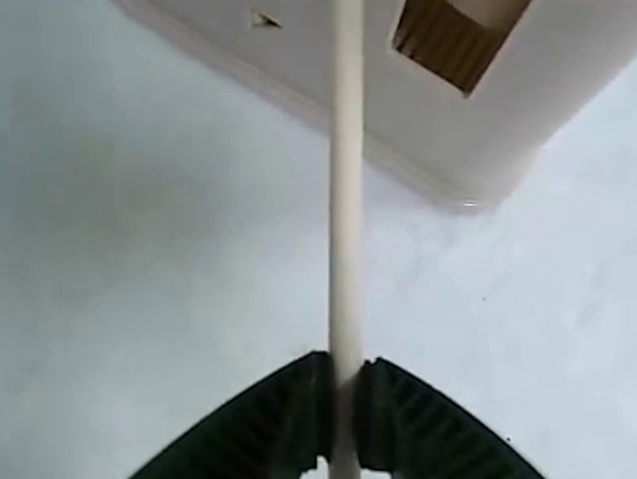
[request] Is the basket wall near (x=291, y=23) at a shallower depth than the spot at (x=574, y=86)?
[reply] No
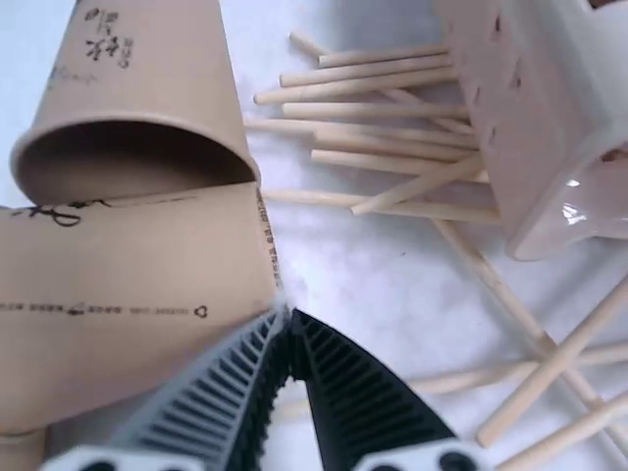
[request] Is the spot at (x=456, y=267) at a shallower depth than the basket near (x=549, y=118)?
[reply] No
